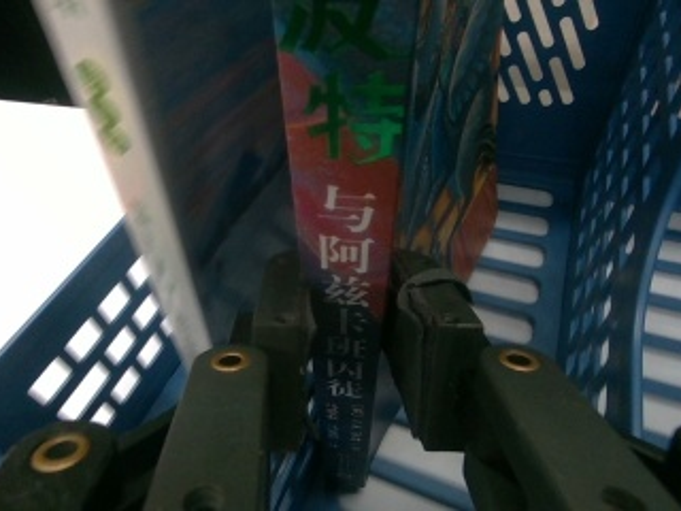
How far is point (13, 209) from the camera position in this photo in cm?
31.7

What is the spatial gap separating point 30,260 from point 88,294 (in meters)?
0.17

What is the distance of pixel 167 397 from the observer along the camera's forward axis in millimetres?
207

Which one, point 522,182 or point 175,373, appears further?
point 522,182

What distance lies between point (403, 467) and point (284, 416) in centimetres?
12.7

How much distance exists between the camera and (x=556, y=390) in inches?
2.62

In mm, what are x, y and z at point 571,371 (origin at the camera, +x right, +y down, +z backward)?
(84, 43, -176)

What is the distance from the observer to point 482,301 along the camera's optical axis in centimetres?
23.6

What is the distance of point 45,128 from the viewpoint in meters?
0.39

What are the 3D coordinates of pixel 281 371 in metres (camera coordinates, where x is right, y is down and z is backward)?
(-0.010, 0.019, -0.076)

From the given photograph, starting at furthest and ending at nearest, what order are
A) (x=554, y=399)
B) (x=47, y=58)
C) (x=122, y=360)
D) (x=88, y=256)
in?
(x=47, y=58)
(x=122, y=360)
(x=88, y=256)
(x=554, y=399)

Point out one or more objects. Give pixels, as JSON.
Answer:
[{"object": "leaning white-edged book", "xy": [118, 160]}, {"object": "dark book", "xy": [354, 160]}]

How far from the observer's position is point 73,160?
0.35 metres

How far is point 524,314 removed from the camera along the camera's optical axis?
0.23m

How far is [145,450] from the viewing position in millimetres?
63

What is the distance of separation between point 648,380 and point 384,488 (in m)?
0.12

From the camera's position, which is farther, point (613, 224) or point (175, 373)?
point (175, 373)

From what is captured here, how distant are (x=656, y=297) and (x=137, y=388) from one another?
0.24m
